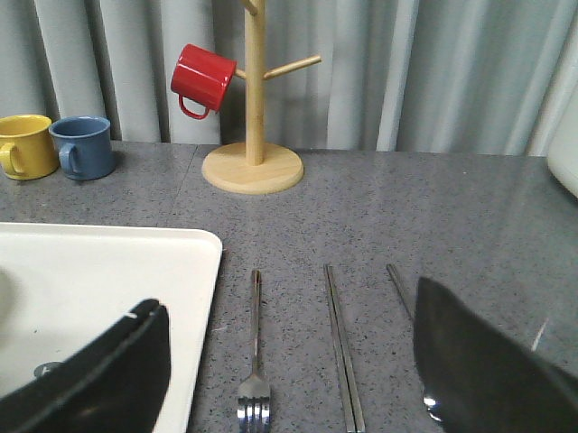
> Which way should the tray at (70,279) slide to get closer to the centre of the photo, left or right?
Right.
> If the tray at (70,279) had to be moved to sit on the centre marker, should it go right or left?
Right.
